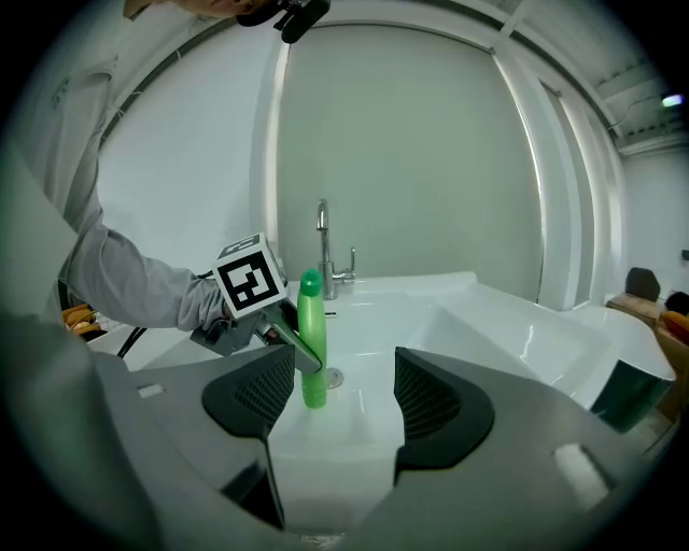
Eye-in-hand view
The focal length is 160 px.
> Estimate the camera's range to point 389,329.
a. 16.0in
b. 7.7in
a.
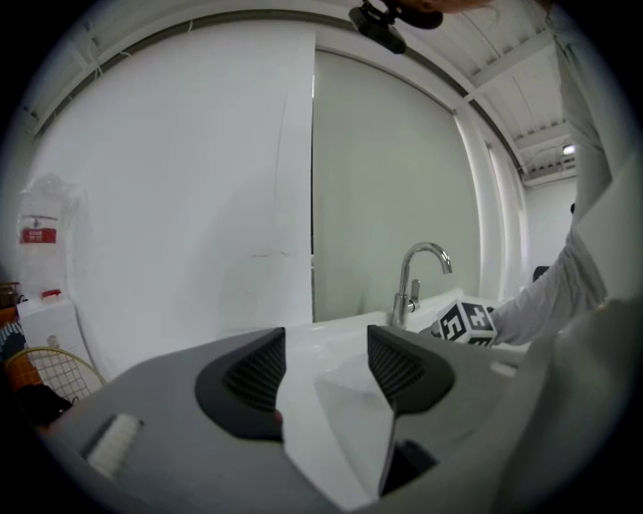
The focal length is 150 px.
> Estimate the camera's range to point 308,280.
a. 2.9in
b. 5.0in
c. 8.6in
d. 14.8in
d.
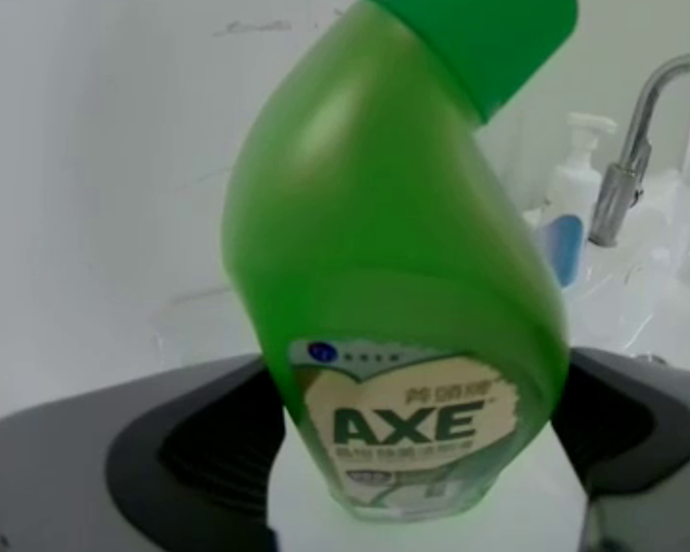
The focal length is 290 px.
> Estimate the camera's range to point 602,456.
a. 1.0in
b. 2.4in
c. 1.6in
b.
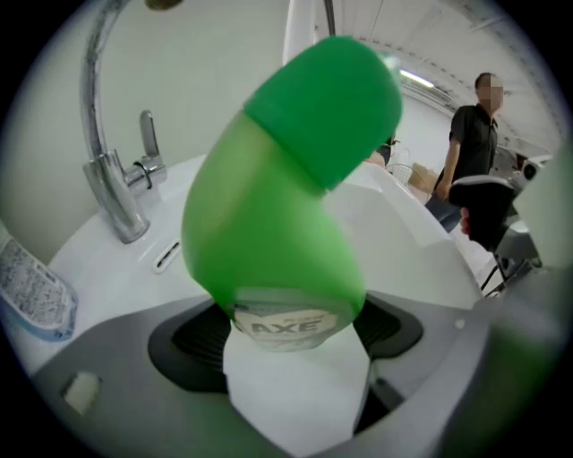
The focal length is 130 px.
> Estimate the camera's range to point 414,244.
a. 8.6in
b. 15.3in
a.
